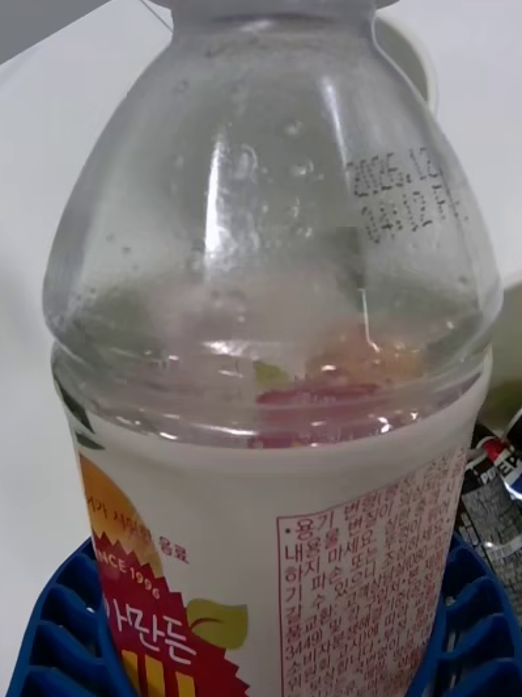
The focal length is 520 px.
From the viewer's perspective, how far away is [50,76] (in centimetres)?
74.0

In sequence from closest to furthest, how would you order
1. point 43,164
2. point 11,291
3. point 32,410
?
1. point 32,410
2. point 11,291
3. point 43,164

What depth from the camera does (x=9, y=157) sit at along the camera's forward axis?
680mm

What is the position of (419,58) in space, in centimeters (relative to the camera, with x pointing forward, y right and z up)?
(32.0, 9.9, 18.2)

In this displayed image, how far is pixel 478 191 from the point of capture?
0.526m

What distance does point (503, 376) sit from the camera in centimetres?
33.2

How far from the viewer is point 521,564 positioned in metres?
0.271

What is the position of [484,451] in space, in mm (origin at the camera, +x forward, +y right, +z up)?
(307, 135, -62)

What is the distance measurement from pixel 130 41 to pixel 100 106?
0.130 m

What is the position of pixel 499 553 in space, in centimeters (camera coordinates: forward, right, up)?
(27.2, 12.9, -11.1)

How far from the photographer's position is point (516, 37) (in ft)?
1.977

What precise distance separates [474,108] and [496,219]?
6.06 inches

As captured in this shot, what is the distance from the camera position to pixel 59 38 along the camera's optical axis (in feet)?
2.542

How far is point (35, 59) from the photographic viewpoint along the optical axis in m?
0.762

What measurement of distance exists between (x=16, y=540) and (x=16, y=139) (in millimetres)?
523

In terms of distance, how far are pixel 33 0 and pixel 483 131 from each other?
759 millimetres

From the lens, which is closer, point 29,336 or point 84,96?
point 29,336

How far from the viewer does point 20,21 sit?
85.0 centimetres

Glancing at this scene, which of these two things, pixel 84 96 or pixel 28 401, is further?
pixel 84 96

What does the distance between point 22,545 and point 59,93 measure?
0.598 metres

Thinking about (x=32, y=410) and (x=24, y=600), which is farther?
(x=32, y=410)

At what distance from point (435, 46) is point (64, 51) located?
523mm

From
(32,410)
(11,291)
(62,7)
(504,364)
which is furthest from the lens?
(62,7)
